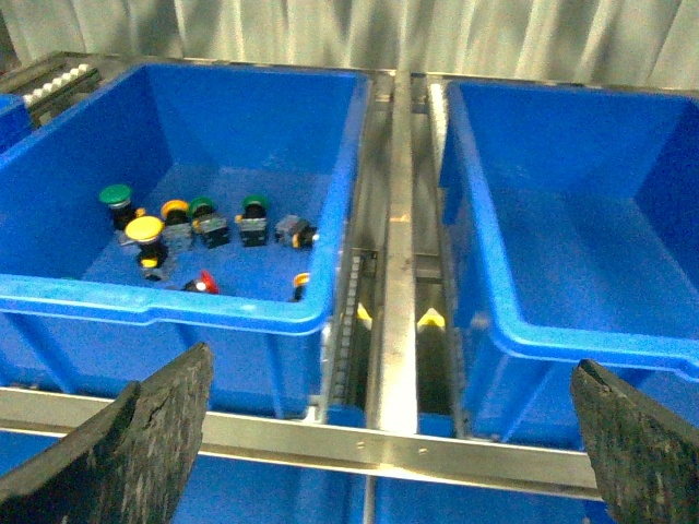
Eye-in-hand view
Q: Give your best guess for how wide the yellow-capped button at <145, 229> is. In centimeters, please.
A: Around 4.6 centimeters across.
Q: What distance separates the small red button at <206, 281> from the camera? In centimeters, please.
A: Its depth is about 51.2 centimeters.
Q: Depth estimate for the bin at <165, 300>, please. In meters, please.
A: 0.297 meters.
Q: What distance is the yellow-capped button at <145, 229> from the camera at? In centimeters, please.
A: Maybe 51.7 centimeters.
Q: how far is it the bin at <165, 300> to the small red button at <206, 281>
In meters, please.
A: Best guess: 0.219 meters.
